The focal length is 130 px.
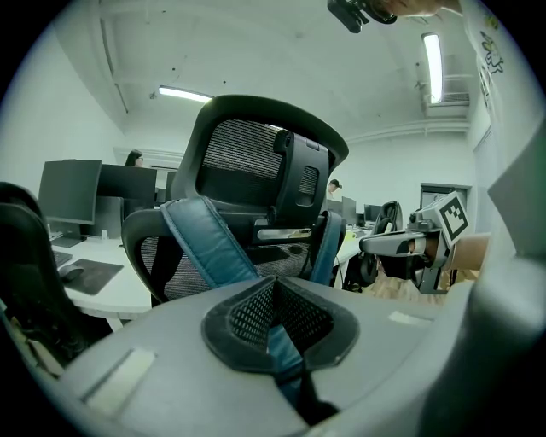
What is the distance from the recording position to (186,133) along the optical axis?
7.158 feet

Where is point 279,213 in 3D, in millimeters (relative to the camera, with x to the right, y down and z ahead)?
(6, -3, 157)

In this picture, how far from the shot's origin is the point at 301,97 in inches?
78.49

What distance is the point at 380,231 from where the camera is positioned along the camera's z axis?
35.72 inches

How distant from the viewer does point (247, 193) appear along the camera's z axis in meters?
0.206

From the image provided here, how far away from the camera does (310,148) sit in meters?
0.145

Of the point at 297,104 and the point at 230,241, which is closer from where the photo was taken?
the point at 230,241

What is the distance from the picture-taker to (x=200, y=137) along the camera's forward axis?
0.155 m

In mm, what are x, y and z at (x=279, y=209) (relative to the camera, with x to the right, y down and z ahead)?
(6, -8, 155)

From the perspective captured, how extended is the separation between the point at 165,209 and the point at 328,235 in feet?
0.887

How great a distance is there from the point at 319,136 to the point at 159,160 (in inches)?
133.06

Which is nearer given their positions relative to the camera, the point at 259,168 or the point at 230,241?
the point at 230,241

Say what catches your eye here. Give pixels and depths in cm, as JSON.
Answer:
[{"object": "chair", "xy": [257, 171], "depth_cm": 19.6}]

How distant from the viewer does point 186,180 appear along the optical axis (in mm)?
173

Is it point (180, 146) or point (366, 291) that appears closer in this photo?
point (366, 291)

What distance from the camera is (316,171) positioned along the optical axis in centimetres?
15.5

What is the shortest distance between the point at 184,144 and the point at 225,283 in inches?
128.52

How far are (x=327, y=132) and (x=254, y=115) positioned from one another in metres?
0.109
